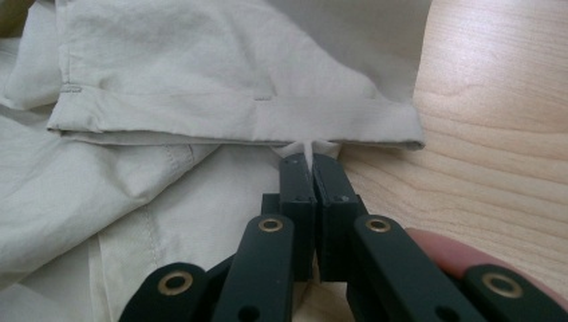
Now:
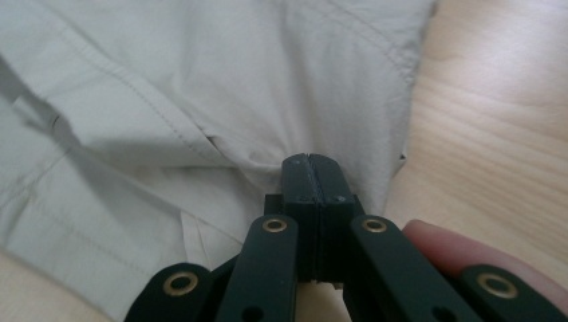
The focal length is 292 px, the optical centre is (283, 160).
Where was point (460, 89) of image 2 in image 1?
[488, 127]
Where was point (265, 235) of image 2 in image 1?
on the gripper
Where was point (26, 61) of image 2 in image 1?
out of view
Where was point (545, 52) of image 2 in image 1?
out of view
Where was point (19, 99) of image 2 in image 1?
out of view
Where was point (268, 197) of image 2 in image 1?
on the gripper
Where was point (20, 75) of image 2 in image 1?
out of view
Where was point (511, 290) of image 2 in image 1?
on the gripper
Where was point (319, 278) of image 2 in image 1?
on the gripper
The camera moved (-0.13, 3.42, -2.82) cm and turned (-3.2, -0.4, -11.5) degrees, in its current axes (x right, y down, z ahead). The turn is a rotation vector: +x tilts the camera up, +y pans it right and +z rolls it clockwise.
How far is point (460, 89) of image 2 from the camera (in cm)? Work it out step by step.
Same point in image 1: (488, 127)
Lens distortion: small
Without the rotation = (488, 127) rotated by (3.2, 0.4, 11.5) degrees = (496, 153)
Shift in y = 153 - 89 = 64 px
Pixels from centre = 153 - 160 = -7 px
Depth = (focal length · move down - pixels from centre · move ahead) / shift = (292 · 3.42 - (-7) · (-2.82)) / 64 = (998.64 - 19.74) / 64 = 978.9 / 64 = 15.3 cm
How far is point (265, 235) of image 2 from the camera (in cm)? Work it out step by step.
Same point in image 1: it moves with the camera, so can't triangulate
Depth by eye ≈ 6.7 cm
